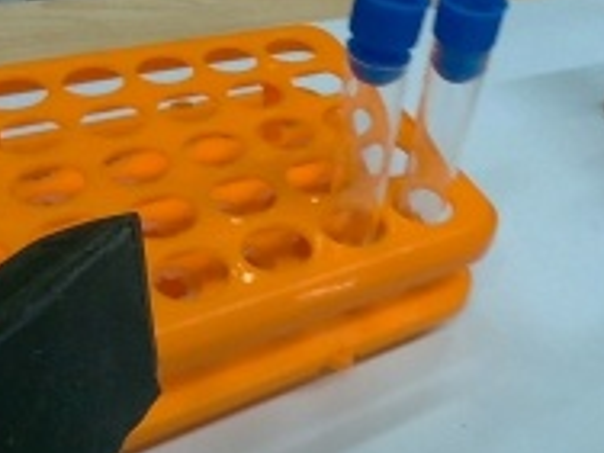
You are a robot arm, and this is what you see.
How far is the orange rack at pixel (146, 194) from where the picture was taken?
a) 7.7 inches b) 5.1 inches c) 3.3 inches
a
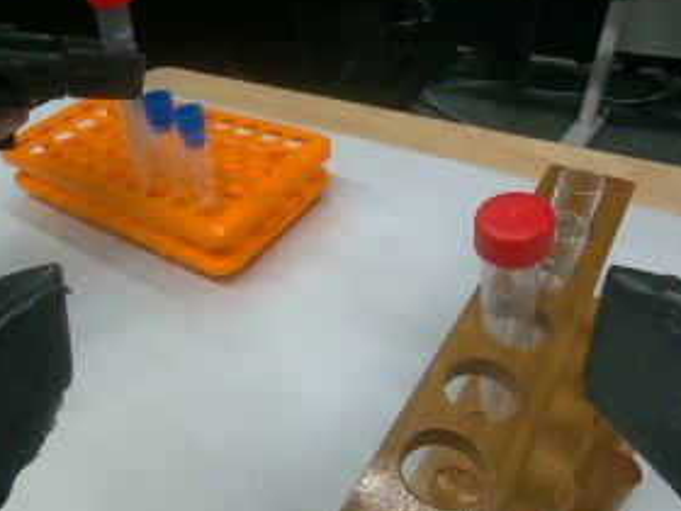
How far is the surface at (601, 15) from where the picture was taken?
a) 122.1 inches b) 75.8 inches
b
